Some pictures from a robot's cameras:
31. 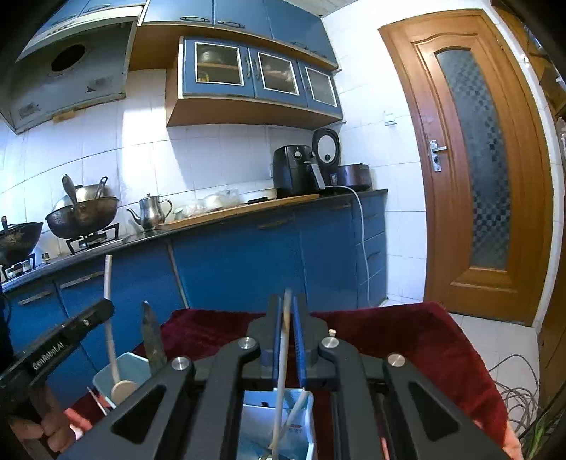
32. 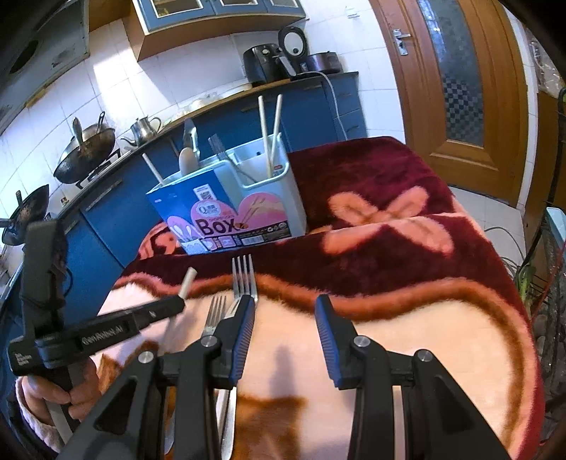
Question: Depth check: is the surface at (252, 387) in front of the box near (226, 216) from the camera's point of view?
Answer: Yep.

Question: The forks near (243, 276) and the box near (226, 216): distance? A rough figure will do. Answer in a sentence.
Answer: Between the forks near (243, 276) and the box near (226, 216), the distance is 0.07 m.

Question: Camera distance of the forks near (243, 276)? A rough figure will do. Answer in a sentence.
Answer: Seen from the camera, the forks near (243, 276) lie at a depth of 0.21 m.

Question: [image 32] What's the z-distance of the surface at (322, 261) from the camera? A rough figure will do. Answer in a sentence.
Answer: Relative to the camera, the surface at (322, 261) sits at a depth of 0.21 m.

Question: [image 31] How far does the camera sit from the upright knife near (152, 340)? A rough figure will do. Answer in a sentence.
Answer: The depth of the upright knife near (152, 340) is 0.13 m.

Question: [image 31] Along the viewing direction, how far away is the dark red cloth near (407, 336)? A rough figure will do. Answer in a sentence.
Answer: The distance between the lens and the dark red cloth near (407, 336) is 0.27 m.

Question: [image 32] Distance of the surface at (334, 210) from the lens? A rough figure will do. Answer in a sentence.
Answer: The camera sees the surface at (334, 210) at a depth of 0.29 m.

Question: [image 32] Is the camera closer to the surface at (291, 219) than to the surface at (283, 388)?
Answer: Nope.

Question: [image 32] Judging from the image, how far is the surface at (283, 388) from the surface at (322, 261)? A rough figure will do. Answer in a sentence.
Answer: Going straight from the surface at (283, 388) to the surface at (322, 261) covers 0.12 m.

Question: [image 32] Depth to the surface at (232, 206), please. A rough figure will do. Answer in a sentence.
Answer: The surface at (232, 206) lies at roughly 0.23 m from the camera.

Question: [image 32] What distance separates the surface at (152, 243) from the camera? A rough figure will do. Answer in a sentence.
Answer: The distance from the camera to the surface at (152, 243) comes out to 0.39 m.

